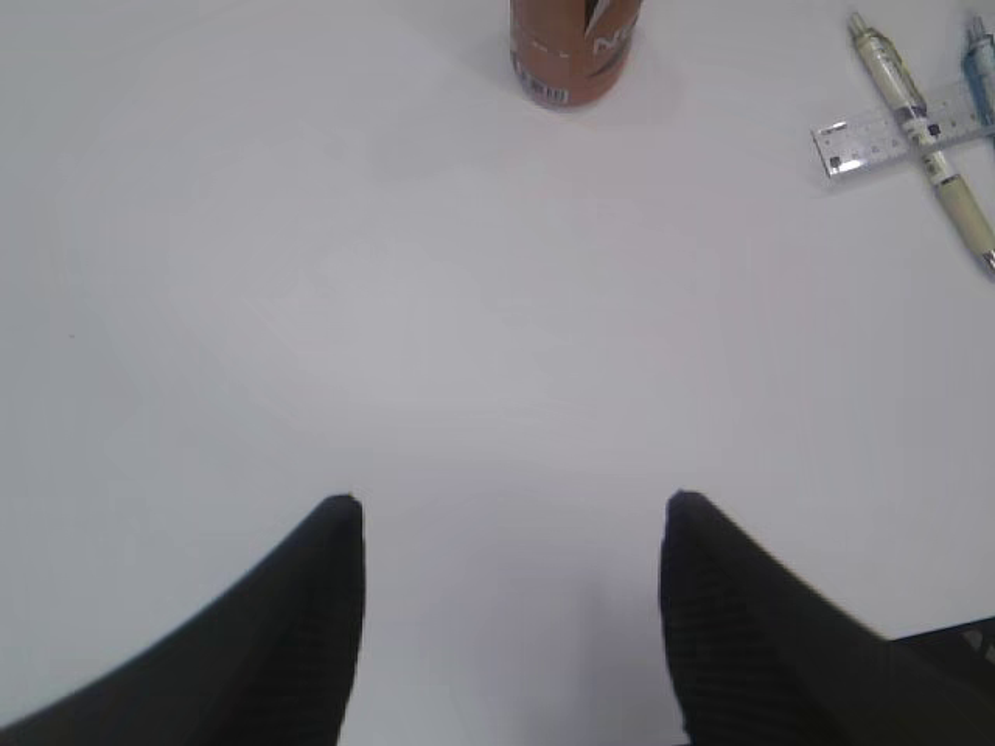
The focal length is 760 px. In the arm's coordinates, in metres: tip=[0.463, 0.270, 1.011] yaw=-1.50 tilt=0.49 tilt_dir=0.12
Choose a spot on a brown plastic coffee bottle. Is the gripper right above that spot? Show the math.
Brown plastic coffee bottle: pixel (571, 45)
Spot straight below the gripper: (519, 478)
Offset right in the picture ≈ 0.021 m
Offset up in the picture ≈ 0.181 m
Picture right, in the arm's axes = (cos(yaw), sin(yaw)) = (cos(-1.50), sin(-1.50)) = (0.071, -0.997)
Picture up, in the arm's axes = (-sin(yaw), cos(yaw)) = (0.997, 0.071)
Move = offset right × picture right + offset up × picture up = 0.021 × (0.071, -0.997) + 0.181 × (0.997, 0.071) = (0.182, -0.008) m
Goal = tip + move = (0.463, 0.270) + (0.182, -0.008) = (0.645, 0.262) m
Distance to move = √(0.182² + (-0.008)²) = 0.182 m
Lined up (within 0.02 m)? 0.182 ≥ 0.02, so no
